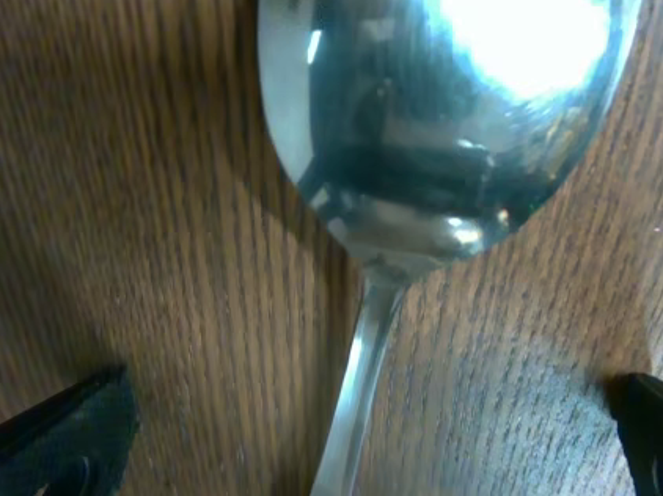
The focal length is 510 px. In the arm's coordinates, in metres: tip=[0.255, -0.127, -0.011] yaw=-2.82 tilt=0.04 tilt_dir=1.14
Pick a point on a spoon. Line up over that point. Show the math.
Spoon: at (445, 35)
Where the gripper would land: (371, 396)
Error right in the picture: about 0.009 m
Error up in the picture: about 0.065 m
Picture right, in the arm's axes = (cos(yaw), sin(yaw)) = (cos(-2.82), sin(-2.82)) = (-0.949, -0.316)
Picture up, in the arm's axes = (-sin(yaw), cos(yaw)) = (0.316, -0.949)
Move = error right * picture right + error up * picture up = 0.009 * (-0.949, -0.316) + 0.065 * (0.316, -0.949) = (0.012, -0.065) m
New position = tip + move = (0.255, -0.127) + (0.012, -0.065) = (0.267, -0.192) m
Distance to move = sqrt(0.012^2 + (-0.065)^2) = 0.066 m
Lined up already (within 0.02 m)? 0.066 >= 0.02, so no
